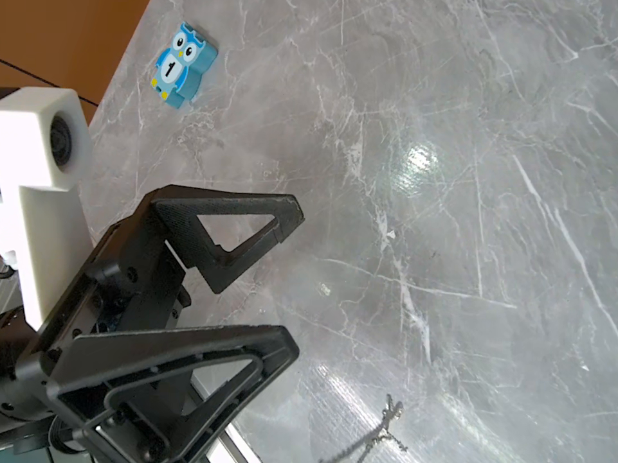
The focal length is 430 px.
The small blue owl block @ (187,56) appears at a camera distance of 43.0 cm.
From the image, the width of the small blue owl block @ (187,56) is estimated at 7.0 cm.
